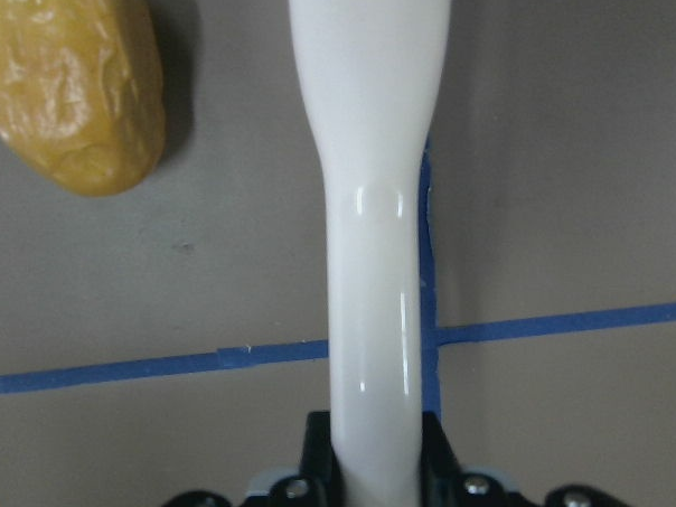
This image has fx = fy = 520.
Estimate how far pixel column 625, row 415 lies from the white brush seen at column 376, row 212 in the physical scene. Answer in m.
0.221m

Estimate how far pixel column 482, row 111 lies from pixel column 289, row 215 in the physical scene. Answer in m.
0.096m

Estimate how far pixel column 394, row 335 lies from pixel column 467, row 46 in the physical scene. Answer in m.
0.143m

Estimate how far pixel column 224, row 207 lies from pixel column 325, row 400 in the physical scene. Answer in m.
0.109m

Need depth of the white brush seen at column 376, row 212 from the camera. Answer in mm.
127mm

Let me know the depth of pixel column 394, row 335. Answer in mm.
128mm

